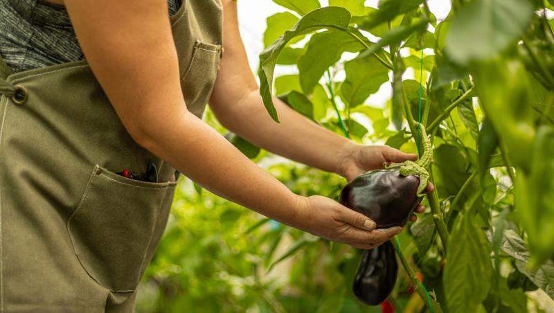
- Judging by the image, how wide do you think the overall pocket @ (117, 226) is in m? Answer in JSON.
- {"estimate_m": 0.15}
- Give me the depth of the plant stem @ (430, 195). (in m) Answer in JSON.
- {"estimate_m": 1.25}
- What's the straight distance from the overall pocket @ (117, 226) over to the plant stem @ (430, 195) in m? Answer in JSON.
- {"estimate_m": 0.44}
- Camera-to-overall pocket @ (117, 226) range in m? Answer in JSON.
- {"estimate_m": 1.29}
